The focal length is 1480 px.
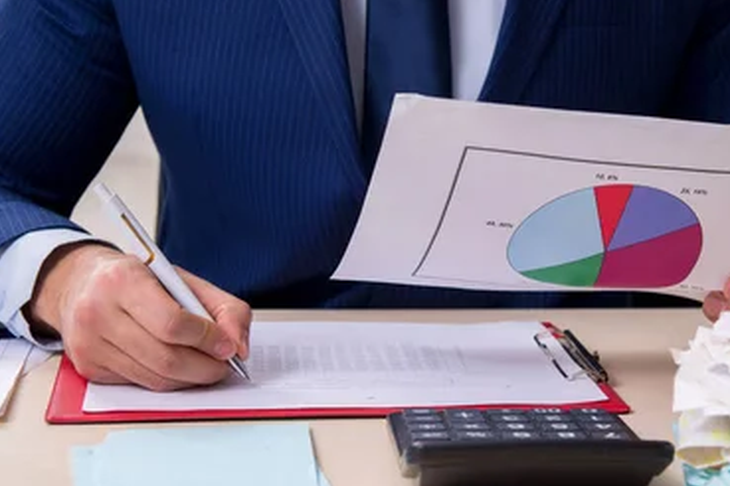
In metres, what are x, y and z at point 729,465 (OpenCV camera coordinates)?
(0.20, 0.12, 0.79)

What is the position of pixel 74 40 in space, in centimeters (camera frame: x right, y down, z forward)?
(-28, -20, 144)

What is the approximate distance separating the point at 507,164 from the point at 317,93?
374 millimetres

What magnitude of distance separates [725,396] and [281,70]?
72 cm

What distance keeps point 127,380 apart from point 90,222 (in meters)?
3.46

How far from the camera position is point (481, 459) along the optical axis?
32.5 inches

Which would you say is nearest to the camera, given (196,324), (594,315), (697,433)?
(697,433)

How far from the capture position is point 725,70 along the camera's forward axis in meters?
1.51

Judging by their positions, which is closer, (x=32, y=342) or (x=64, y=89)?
(x=32, y=342)

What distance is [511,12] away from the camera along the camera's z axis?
4.59 feet

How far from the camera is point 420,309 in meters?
1.39

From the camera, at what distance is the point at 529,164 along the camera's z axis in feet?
3.39

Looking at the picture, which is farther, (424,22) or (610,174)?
(424,22)

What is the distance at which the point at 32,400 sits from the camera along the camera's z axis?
3.44 ft

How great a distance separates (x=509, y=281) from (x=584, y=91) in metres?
0.41

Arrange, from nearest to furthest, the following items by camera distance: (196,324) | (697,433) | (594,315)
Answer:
1. (697,433)
2. (196,324)
3. (594,315)

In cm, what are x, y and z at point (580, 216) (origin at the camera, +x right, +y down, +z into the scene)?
(16, -2, 106)

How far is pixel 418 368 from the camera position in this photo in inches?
43.9

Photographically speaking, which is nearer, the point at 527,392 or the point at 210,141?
the point at 527,392

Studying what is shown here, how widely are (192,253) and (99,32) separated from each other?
0.82ft

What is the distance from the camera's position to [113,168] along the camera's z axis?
5.58 meters

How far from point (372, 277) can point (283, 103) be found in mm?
349

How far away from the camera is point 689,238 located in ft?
3.54
